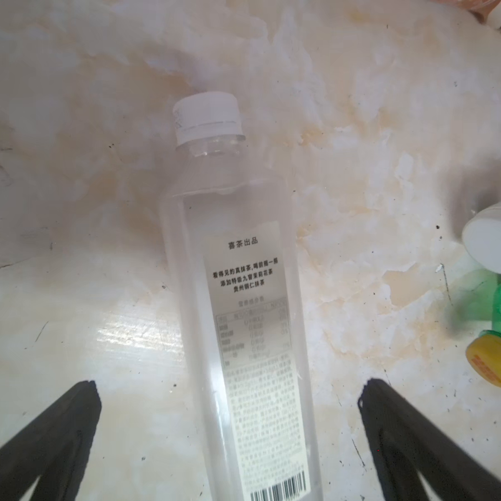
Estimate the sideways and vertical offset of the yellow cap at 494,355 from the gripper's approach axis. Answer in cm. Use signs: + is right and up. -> (17.9, -6.0)
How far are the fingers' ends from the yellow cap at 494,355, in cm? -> 20.1
